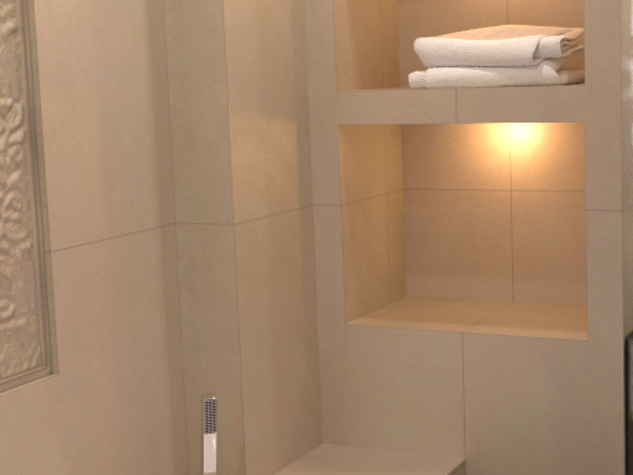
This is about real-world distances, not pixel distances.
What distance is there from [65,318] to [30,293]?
90mm

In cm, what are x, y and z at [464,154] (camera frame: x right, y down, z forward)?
(39, -22, 318)

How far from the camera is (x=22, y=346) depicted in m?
2.33

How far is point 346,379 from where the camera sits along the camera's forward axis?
301 centimetres

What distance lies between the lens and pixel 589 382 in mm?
2722

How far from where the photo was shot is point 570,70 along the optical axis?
2.86 meters

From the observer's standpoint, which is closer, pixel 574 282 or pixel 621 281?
pixel 621 281

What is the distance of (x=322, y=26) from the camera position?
290 centimetres

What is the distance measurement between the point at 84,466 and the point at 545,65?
1313 mm

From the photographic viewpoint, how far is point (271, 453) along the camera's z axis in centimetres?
284

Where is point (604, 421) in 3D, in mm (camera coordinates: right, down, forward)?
(646, 413, 2718)

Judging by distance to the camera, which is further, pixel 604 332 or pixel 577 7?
pixel 577 7

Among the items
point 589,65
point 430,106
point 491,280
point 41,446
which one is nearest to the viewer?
point 41,446

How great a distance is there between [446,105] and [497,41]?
0.18 m

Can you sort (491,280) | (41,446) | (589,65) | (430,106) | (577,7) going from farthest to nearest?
(491,280)
(577,7)
(430,106)
(589,65)
(41,446)

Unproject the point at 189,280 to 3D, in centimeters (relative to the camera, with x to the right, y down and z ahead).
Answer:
(-28, 9, 273)

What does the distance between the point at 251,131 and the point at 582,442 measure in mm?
1024

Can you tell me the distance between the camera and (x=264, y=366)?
9.18 ft

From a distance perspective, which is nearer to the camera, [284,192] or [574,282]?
[284,192]

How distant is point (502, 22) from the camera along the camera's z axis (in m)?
3.08

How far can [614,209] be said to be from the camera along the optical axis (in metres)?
2.64

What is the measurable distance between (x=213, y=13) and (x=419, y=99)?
53 centimetres

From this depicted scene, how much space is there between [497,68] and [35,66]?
1048mm
